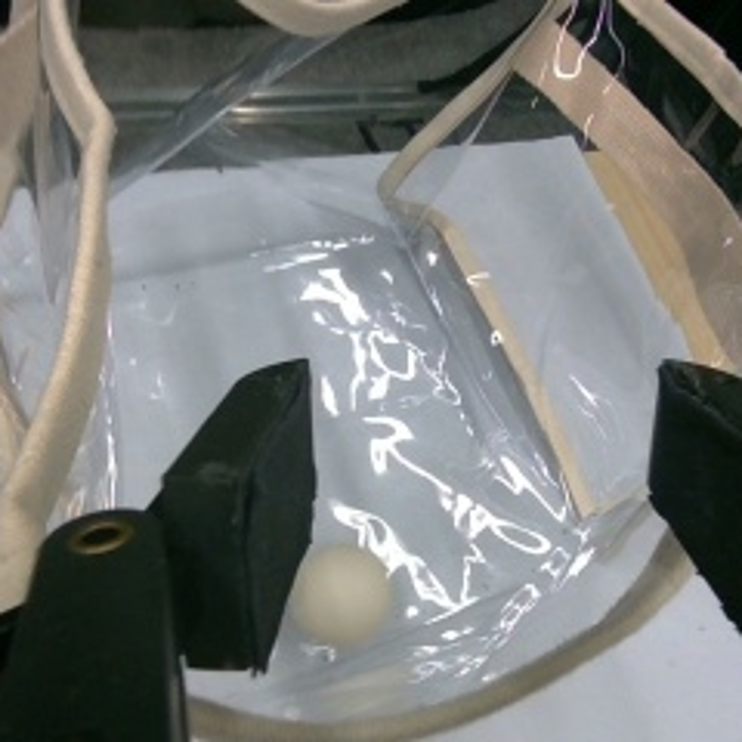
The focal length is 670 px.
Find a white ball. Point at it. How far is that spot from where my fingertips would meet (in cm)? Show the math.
Where the fingertips would meet: pixel (481, 409), depth ≈ 11.2 cm
White ball: pixel (344, 592), depth ≈ 29.5 cm
Forward = object depth − fingertip depth = 29.5 − 11.2 = 18.3 cm
Right of the fingertips ≈ -4.6 cm
Down from the fingertips ≈ 9.1 cm
Distance = √(forward² + right² + down²) = √(18.3² + (-4.6)² + 9.1²) = 20.9 cm
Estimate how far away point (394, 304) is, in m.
0.367
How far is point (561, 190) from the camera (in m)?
0.443
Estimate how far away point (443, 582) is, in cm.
30.9
